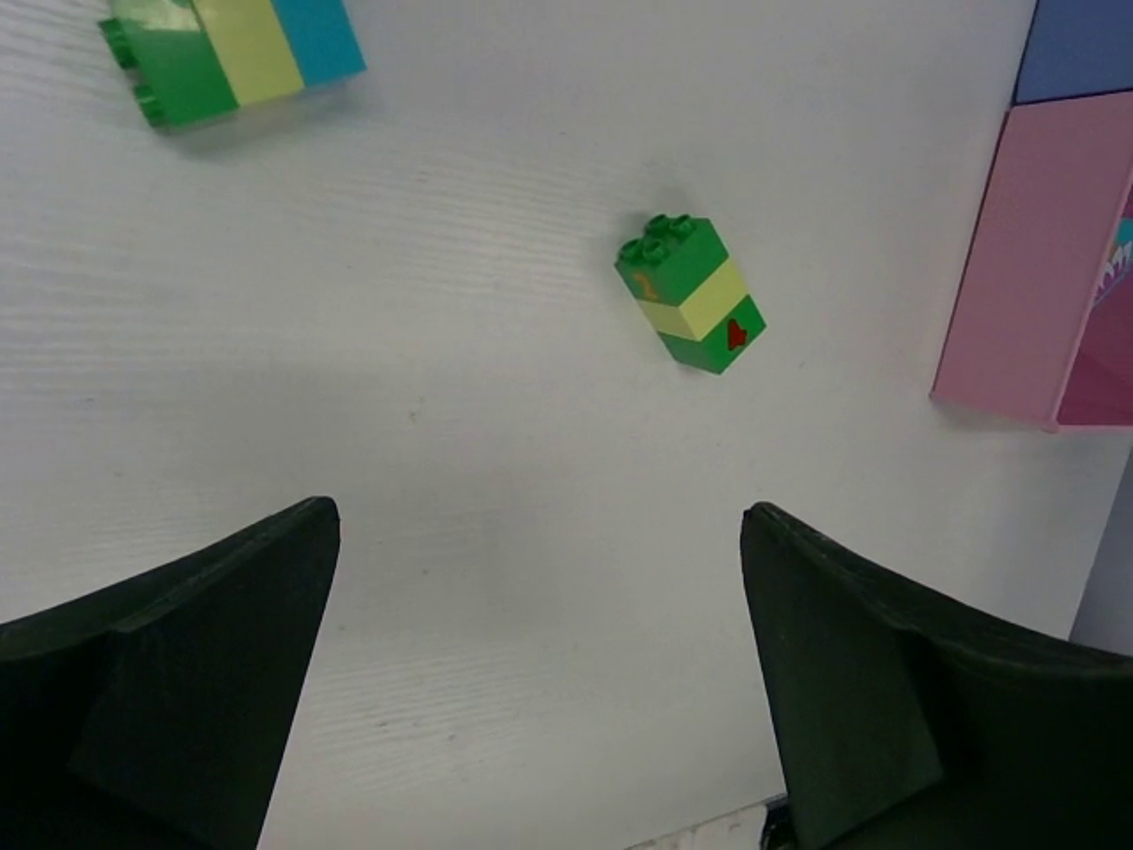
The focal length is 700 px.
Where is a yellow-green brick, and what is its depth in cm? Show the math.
Position in the image: (245, 34)
Edge pixels: (217, 58), (282, 32)
Span in pixels = √((282 - 217)² + (58 - 32)²) = 70 px
Actual span ≈ 1.8 cm
Distance from the camera = focal length × actual span / span in pixels = 700 × 1.8 / 70 = 18.0 cm
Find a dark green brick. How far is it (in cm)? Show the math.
Position in the image: (678, 252)
Edge pixels: (633, 292), (708, 222)
Span in pixels = √((708 - 633)² + (292 - 222)²) = 103 px
Actual span ≈ 4.0 cm
Distance from the camera = focal length × actual span / span in pixels = 700 × 4.0 / 103 = 27.2 cm
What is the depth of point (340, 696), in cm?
28.7
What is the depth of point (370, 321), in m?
0.250
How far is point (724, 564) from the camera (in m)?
0.370
